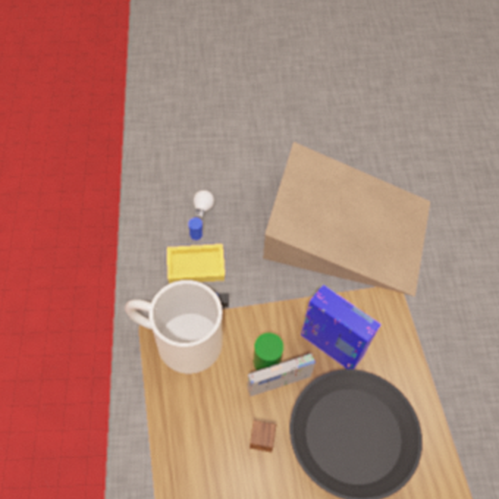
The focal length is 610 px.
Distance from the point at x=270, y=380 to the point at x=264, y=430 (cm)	5 cm
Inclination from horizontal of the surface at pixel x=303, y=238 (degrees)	17 deg
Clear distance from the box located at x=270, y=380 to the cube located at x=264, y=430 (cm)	3 cm
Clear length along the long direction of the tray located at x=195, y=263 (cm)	6 cm
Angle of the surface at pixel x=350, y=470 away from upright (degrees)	90 deg
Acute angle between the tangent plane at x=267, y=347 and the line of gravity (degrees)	90 deg
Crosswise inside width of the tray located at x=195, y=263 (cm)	4 cm
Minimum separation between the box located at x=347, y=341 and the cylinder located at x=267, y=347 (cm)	4 cm
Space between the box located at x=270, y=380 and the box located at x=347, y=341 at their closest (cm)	3 cm
